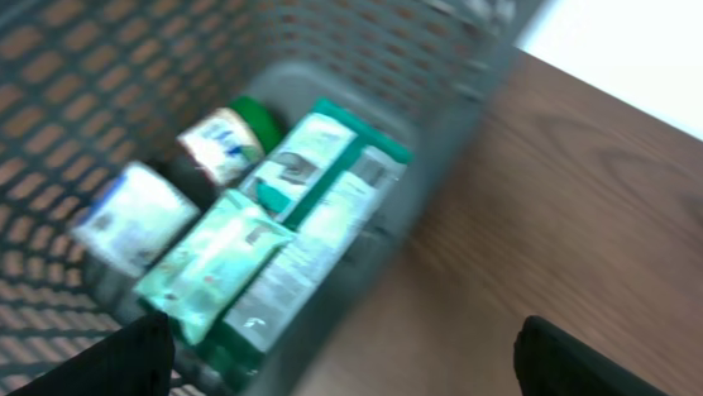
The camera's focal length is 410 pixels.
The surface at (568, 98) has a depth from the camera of 56 cm.
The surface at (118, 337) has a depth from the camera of 8 cm.
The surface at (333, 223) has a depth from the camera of 43 cm.
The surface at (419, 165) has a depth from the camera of 20 cm.
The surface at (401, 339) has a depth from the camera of 43 cm.
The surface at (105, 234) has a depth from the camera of 35 cm.
